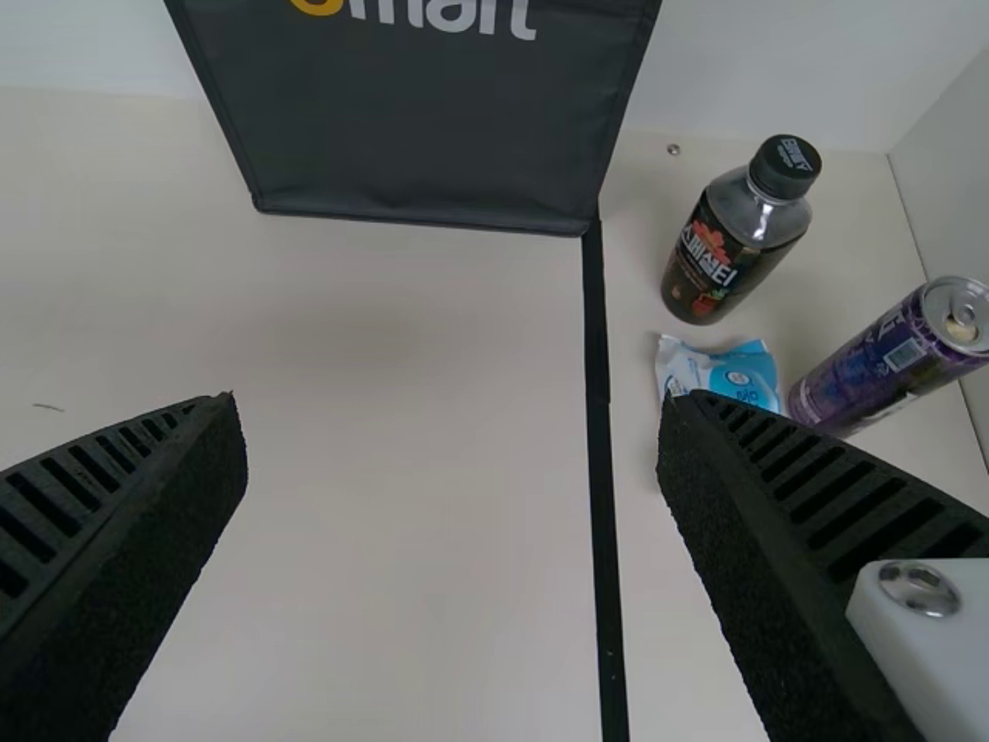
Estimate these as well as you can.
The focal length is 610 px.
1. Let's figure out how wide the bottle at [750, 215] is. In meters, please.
The bottle at [750, 215]: about 0.071 m.
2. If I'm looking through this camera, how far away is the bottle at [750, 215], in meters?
Looks like 0.401 m.
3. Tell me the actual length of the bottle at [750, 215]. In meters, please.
0.161 m, roughly.
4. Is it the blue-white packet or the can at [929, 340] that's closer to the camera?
The nearer one is the can.
